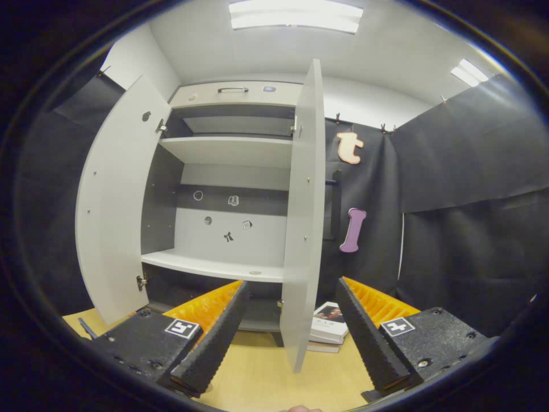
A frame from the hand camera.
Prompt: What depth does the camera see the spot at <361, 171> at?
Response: ~1.009m

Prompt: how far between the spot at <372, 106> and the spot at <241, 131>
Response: ~1.316m

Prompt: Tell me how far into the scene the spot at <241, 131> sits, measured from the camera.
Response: ~0.738m

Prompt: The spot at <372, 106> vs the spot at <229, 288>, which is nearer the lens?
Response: the spot at <229, 288>

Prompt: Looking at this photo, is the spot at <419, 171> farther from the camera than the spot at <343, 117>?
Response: no

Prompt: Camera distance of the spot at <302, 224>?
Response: ~0.273m

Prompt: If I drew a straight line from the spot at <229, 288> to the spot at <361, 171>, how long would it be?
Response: ~1.090m

